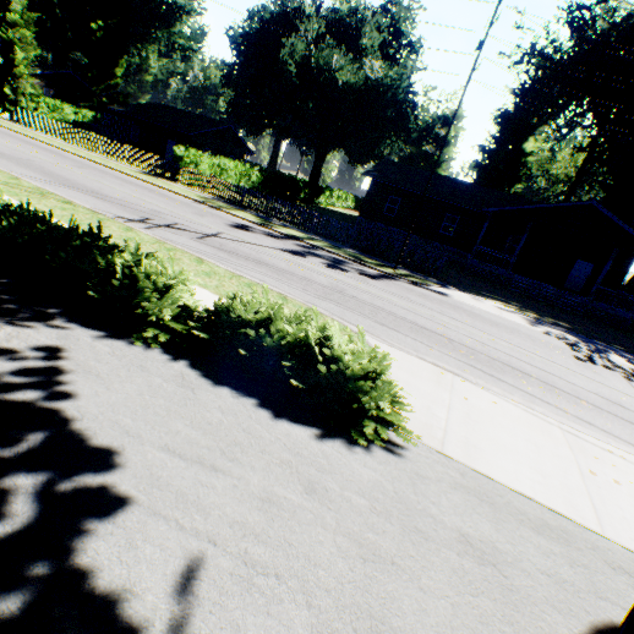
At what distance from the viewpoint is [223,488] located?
398cm

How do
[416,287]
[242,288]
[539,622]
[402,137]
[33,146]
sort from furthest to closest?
[402,137]
[33,146]
[416,287]
[242,288]
[539,622]

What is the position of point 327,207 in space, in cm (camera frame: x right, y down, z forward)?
(127, -1424, 5010)

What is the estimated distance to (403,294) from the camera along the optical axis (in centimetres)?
1512

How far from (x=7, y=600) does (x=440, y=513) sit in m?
4.09

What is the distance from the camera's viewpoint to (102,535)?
10.3 ft

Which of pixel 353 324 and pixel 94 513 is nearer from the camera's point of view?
pixel 94 513

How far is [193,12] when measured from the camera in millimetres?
54209

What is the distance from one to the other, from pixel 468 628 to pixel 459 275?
79.3ft

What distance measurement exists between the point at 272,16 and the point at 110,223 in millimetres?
39960

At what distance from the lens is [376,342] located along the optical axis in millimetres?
9284

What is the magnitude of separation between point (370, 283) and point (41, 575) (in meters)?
13.4

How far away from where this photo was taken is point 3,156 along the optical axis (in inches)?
635

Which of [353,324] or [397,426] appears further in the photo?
[353,324]

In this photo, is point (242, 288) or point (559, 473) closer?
point (559, 473)

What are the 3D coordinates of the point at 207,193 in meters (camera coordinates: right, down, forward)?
(-7.12, -8.00, 24.65)

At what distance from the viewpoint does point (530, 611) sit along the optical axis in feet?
12.9

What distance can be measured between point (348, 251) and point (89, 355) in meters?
16.2

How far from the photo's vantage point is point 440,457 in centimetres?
580

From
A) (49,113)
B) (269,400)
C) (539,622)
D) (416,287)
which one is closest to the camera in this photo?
(539,622)

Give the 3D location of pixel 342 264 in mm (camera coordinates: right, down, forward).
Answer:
(1056, -2283, 16930)

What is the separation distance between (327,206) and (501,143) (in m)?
25.8

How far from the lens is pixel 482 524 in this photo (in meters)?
4.80
